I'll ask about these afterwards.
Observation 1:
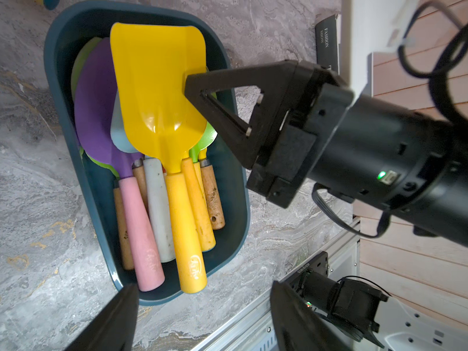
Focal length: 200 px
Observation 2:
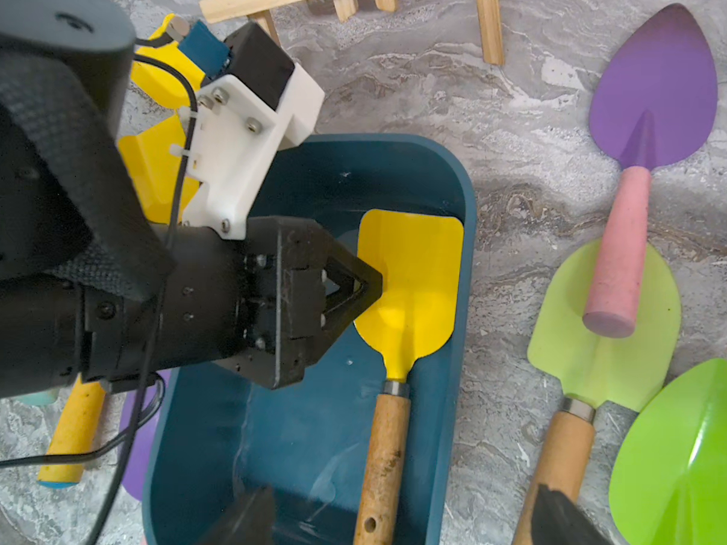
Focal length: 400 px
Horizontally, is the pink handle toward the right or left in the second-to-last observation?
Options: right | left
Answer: left
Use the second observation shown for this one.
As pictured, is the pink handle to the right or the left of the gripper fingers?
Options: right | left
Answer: right
